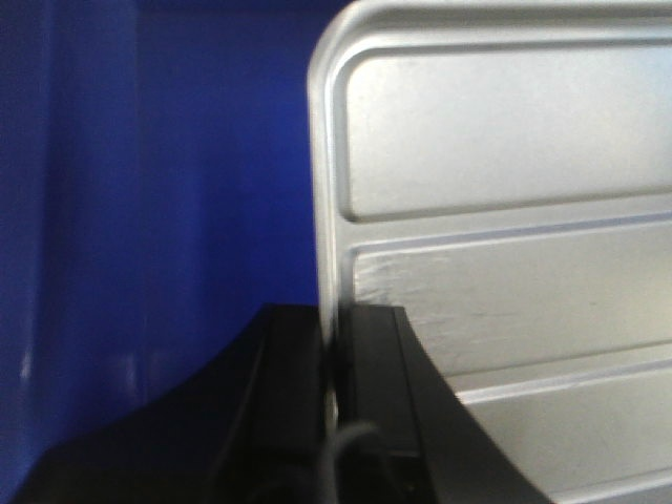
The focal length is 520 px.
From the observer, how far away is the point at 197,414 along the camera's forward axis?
0.068 metres

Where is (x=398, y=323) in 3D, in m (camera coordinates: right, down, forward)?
(0.015, 0.019, 0.105)

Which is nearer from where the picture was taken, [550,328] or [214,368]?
[214,368]

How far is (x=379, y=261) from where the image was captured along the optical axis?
0.414 ft

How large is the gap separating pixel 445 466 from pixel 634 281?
0.362 feet

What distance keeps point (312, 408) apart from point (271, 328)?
0.025m

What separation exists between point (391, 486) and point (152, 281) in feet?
0.826

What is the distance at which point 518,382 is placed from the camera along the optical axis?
0.139 meters

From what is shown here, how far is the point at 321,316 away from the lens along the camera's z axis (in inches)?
4.29

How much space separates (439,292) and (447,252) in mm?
10

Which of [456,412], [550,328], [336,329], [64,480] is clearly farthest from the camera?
[550,328]

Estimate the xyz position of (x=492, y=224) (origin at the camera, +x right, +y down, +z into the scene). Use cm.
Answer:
(4.4, -0.1, 13.5)

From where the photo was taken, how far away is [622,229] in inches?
5.66

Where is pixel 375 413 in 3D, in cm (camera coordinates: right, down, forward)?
(0.7, 2.7, 7.5)

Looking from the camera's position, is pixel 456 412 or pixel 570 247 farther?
pixel 570 247

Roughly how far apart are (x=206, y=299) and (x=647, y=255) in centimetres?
22.7

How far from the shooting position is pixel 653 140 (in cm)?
14.4

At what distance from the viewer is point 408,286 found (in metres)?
0.130

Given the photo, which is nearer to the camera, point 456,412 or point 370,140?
point 456,412

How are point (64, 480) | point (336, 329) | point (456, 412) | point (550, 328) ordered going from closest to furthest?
point (64, 480) → point (456, 412) → point (336, 329) → point (550, 328)

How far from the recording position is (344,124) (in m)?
0.126

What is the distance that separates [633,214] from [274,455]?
4.79 inches

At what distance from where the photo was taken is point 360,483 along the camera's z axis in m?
0.069
